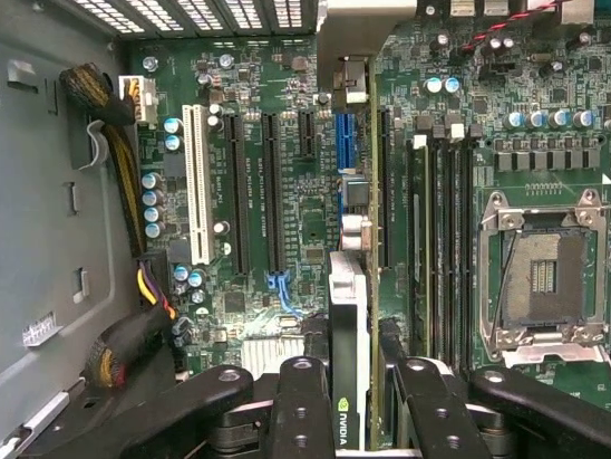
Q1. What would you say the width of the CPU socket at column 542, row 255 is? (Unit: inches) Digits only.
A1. 3.0

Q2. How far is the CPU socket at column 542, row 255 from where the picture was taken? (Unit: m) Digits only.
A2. 0.256

